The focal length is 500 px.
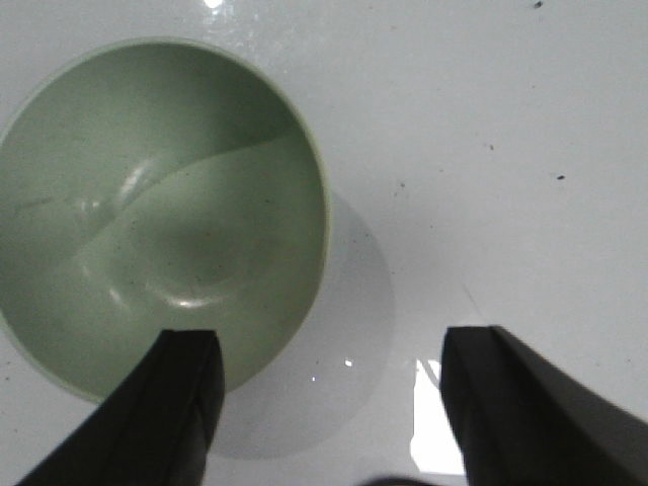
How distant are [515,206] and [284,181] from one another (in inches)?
4.20

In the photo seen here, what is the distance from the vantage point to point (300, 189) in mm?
218

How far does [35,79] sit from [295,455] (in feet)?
0.732

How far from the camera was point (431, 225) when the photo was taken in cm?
23.2

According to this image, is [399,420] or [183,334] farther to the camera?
[399,420]

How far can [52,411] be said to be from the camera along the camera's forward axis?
9.59 inches

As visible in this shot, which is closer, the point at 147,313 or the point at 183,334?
the point at 183,334

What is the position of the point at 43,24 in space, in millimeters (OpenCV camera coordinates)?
(-140, -104, 254)

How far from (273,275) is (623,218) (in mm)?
159

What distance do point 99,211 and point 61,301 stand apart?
4.9 centimetres

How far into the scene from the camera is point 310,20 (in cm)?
24.3

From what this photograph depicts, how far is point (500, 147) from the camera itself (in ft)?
0.759

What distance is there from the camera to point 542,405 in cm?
8.3

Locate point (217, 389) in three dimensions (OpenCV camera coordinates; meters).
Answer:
(-0.022, 0.033, 0.106)

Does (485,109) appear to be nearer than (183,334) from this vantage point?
No

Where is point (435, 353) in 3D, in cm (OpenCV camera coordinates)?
(5.3, 5.6, 22.8)

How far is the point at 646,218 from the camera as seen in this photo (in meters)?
0.224

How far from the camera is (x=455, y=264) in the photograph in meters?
0.230

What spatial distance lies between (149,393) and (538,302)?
0.615ft

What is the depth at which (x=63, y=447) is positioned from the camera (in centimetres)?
7.7

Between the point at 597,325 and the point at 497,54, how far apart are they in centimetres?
13.1
